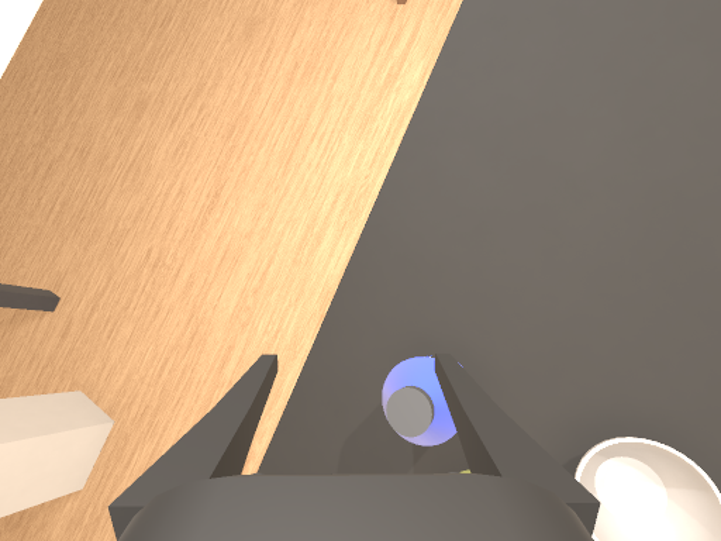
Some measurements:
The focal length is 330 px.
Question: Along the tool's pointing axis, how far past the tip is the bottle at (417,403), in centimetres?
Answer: 6 centimetres.

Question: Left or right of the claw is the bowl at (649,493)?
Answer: Right.

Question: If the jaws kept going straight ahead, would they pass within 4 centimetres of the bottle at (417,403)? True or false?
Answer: False.

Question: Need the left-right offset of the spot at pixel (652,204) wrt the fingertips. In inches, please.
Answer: Right 12 inches.

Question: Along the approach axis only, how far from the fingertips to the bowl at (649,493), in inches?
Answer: 4 inches.

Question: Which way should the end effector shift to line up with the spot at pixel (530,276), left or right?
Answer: Right.

